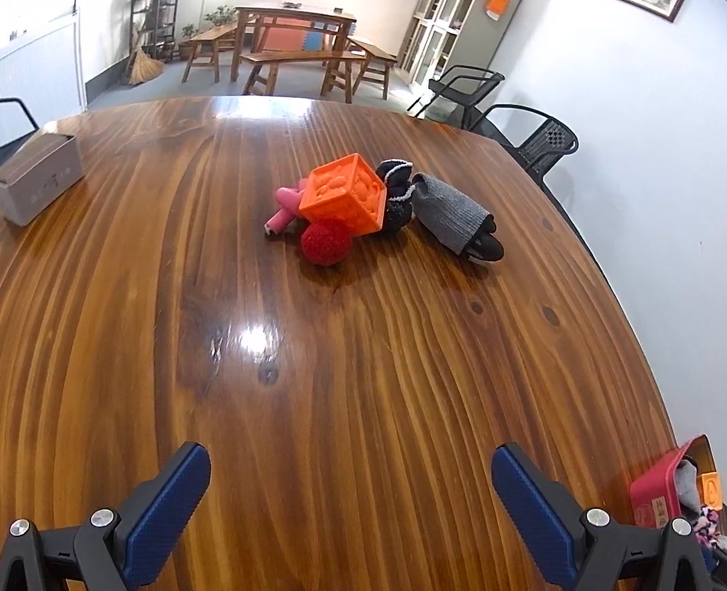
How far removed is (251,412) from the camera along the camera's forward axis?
0.198 m

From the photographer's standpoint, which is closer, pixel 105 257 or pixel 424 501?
pixel 424 501

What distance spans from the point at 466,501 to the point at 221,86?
3177 millimetres

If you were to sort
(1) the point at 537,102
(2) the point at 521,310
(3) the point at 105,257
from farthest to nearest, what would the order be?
(1) the point at 537,102 → (2) the point at 521,310 → (3) the point at 105,257

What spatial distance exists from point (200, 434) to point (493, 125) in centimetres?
321.7

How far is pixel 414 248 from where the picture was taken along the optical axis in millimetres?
345

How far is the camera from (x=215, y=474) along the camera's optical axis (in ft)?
0.546

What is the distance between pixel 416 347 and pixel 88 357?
9.94 inches

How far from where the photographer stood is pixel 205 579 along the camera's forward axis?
0.124m

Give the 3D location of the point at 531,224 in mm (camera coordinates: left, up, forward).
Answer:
(-259, 117, 478)

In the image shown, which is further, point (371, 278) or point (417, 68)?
point (417, 68)

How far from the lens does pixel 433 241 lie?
363 mm

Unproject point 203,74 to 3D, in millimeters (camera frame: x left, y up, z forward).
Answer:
(1470, 2209, 2533)

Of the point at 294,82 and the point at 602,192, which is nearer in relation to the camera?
the point at 602,192

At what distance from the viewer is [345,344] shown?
0.250 meters

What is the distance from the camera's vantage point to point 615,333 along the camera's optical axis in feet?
1.259

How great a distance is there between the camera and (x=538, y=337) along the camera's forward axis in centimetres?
32.2

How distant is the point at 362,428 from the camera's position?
0.212 meters

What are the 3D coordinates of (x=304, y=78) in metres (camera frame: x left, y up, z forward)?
(0.530, 2.125, 2.786)

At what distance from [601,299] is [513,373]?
271mm

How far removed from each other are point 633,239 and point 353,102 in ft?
7.733

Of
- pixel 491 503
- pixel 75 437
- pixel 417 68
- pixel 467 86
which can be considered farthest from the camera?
pixel 417 68

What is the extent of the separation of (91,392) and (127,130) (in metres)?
0.415
